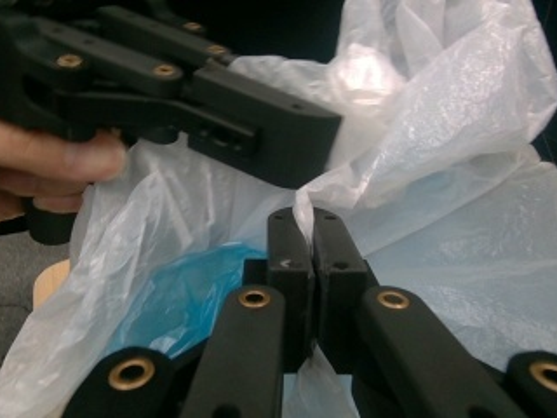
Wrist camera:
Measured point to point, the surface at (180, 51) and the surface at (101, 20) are 3.1 centimeters apart.
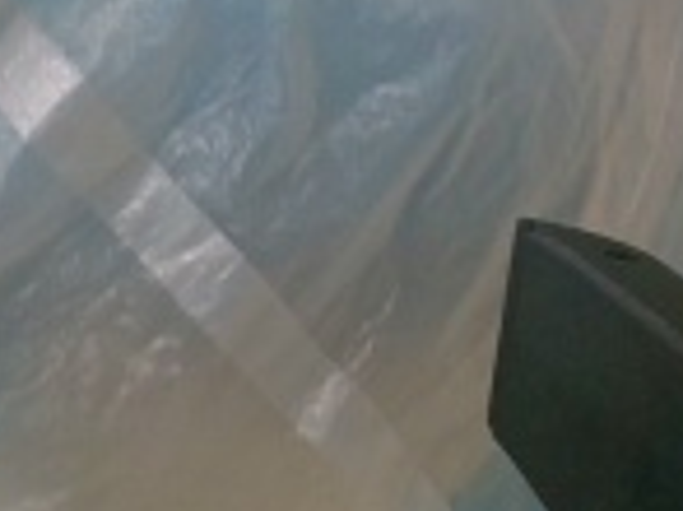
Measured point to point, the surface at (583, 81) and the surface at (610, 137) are 1.4 centimeters apart.
